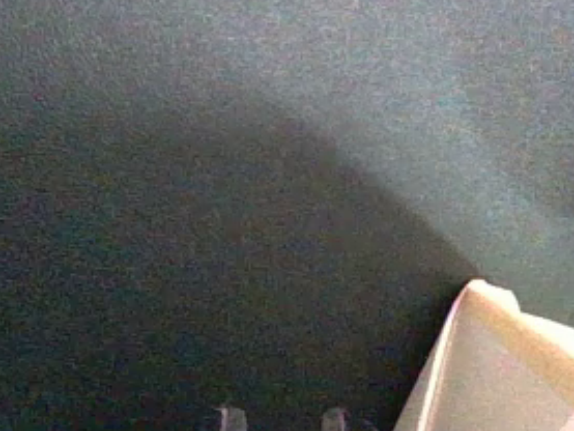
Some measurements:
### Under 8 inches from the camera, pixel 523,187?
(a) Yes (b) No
(a) Yes

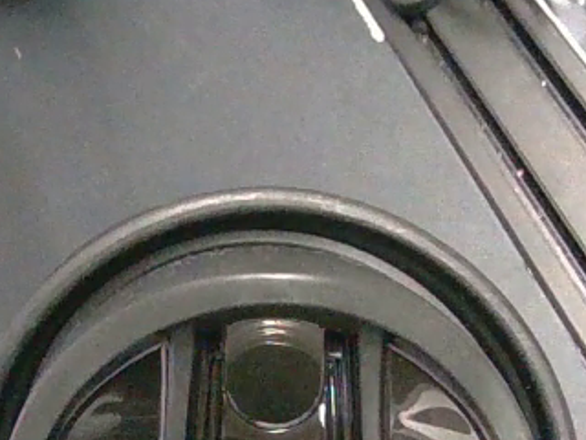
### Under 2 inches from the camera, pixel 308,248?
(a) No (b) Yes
(a) No

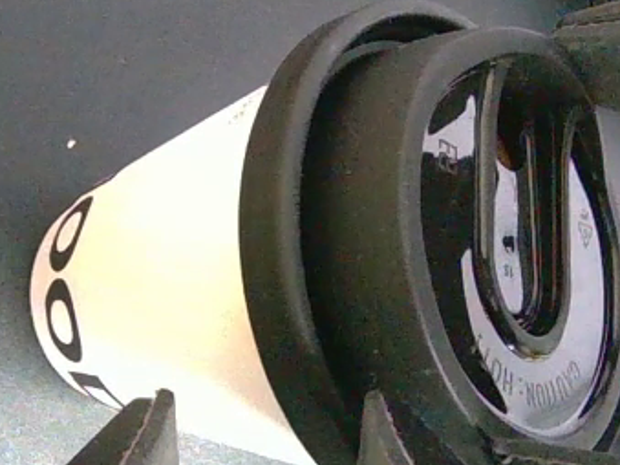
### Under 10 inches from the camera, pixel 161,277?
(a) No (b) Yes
(b) Yes

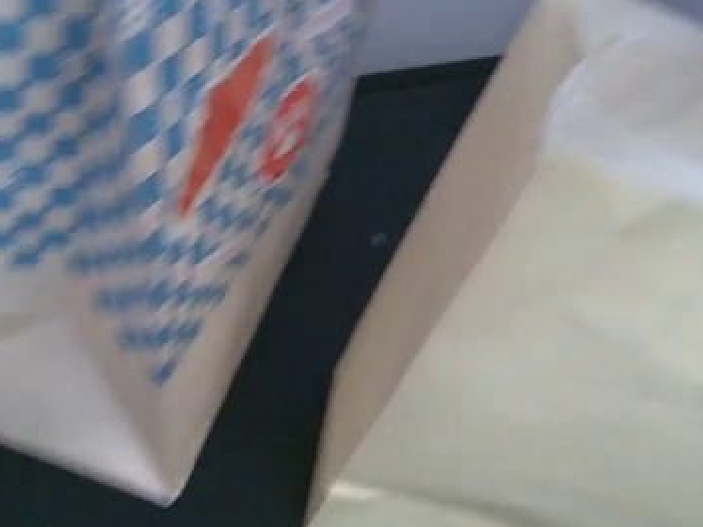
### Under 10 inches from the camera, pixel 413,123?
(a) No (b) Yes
(a) No

